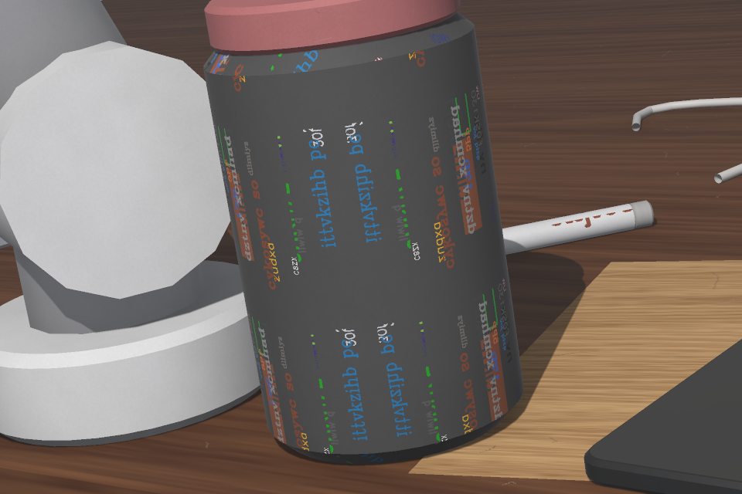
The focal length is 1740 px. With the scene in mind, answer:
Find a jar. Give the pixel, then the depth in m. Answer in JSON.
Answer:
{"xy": [365, 223], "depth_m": 0.528}

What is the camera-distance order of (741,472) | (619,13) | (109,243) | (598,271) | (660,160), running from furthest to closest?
(619,13) → (660,160) → (598,271) → (109,243) → (741,472)

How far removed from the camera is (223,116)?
0.541 m

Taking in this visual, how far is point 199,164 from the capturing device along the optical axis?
607 millimetres

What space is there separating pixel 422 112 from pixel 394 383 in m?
0.085

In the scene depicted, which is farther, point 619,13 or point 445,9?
point 619,13

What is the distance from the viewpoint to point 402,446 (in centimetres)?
54.7

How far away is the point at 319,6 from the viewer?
0.514 meters

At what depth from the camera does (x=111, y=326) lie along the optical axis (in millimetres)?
621

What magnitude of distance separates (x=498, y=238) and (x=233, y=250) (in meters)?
0.301

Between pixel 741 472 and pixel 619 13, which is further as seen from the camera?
pixel 619 13

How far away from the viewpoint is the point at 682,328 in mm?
635

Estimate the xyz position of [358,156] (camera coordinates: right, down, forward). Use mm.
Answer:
(-4, -27, 522)

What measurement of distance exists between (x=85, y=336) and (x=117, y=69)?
98 millimetres

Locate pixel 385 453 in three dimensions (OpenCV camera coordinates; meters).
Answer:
(0.005, 0.065, 0.549)

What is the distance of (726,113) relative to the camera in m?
0.966

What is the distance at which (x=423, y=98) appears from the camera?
52.5 centimetres

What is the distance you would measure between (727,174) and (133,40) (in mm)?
936
